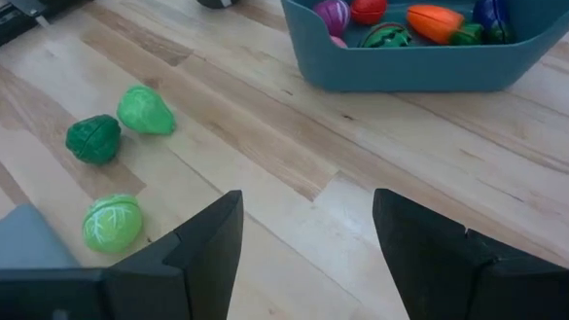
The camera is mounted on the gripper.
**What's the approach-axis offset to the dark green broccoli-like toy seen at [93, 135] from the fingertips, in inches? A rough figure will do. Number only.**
8

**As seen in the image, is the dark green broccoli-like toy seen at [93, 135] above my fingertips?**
yes

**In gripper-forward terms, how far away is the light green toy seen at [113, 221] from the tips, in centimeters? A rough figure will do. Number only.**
13

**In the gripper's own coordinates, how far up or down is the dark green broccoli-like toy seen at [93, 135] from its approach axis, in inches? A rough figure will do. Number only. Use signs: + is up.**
-2

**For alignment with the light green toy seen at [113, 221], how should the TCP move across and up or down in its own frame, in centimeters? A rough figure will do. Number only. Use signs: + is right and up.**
(-15, -10)

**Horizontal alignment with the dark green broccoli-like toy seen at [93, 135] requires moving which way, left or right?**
left

